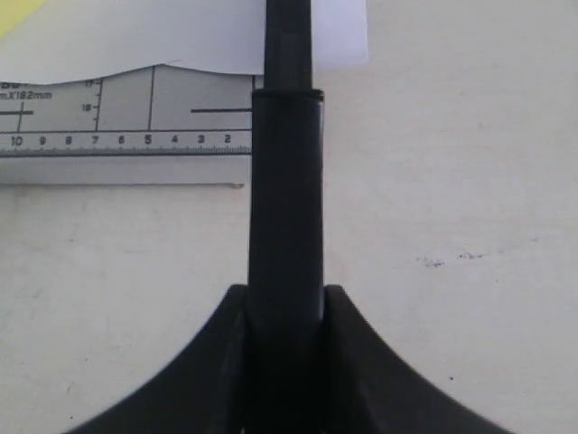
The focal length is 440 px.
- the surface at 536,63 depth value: 21.5 centimetres
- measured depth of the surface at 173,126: 17.3 centimetres
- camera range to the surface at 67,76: 17.7 centimetres
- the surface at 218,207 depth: 20.3 centimetres
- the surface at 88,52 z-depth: 17.9 centimetres
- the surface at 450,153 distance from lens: 20.6 centimetres
